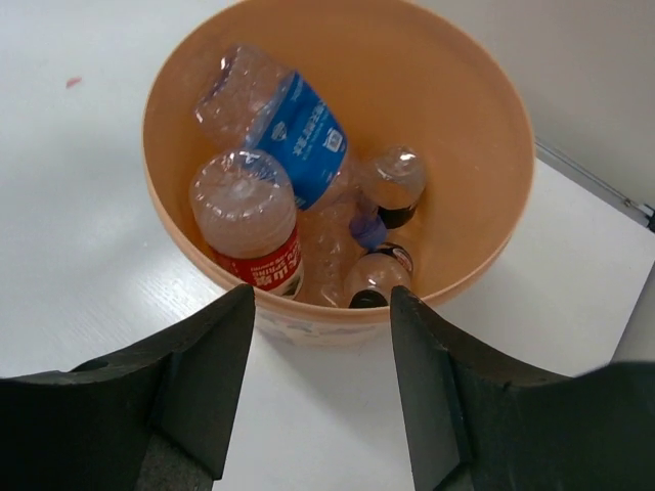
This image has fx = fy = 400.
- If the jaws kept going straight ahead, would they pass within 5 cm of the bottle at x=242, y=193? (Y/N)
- N.
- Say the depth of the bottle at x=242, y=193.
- 23.5 cm.
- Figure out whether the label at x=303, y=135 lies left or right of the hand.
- Left.
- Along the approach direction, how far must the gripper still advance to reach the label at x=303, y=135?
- 16.6 cm.
